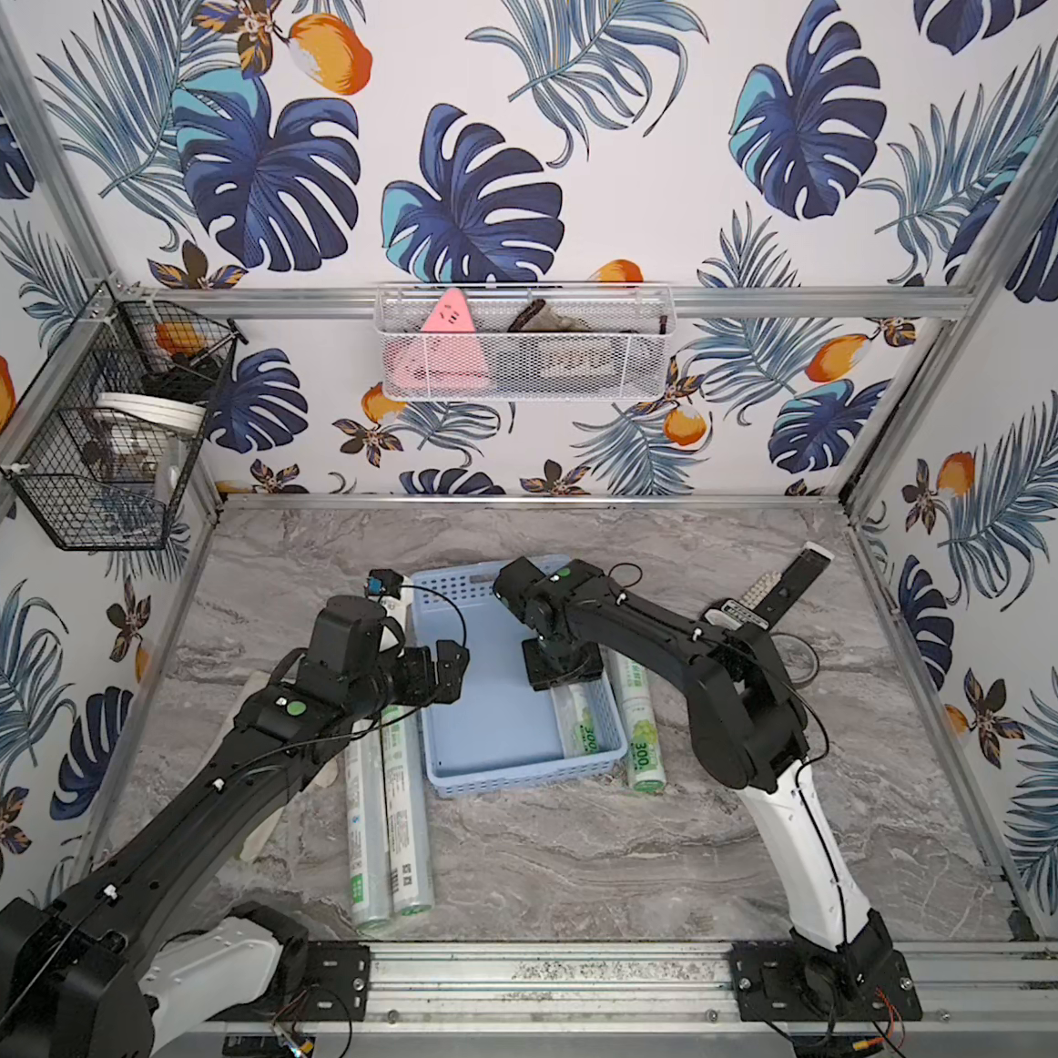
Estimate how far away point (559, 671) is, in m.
0.890
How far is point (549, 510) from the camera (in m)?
1.232
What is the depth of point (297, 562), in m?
1.154
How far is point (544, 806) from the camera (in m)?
0.893
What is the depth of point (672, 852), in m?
0.857
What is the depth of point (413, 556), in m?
1.161
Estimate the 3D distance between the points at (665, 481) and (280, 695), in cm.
88.3
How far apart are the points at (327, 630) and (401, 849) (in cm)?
34.7
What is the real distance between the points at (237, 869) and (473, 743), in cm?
33.1
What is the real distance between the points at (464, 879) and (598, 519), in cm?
64.6
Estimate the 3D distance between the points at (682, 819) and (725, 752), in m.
0.329
